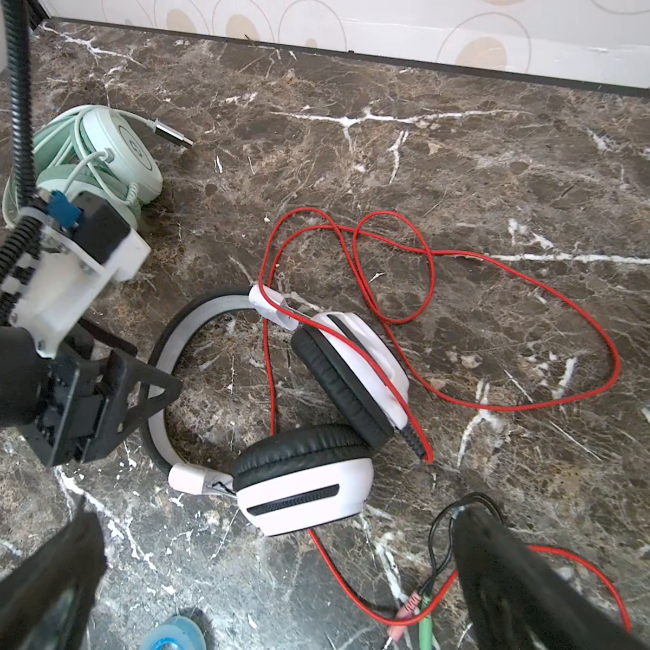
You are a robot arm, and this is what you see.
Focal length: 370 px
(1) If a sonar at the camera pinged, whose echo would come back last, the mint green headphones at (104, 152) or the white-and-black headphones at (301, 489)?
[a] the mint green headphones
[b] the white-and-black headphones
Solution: [a] the mint green headphones
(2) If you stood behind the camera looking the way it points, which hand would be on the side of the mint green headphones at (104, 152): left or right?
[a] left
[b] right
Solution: [a] left
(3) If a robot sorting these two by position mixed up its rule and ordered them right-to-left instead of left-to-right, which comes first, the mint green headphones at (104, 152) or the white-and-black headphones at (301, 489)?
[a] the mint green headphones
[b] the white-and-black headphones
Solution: [b] the white-and-black headphones
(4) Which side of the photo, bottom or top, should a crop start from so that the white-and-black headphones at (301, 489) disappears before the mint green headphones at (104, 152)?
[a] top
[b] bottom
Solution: [b] bottom
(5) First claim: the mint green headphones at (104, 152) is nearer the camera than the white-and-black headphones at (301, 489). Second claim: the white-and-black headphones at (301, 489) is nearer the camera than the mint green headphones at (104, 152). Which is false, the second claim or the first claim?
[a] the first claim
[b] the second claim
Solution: [a] the first claim
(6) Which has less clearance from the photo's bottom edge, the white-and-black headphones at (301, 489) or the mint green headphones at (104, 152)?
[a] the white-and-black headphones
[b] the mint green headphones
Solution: [a] the white-and-black headphones
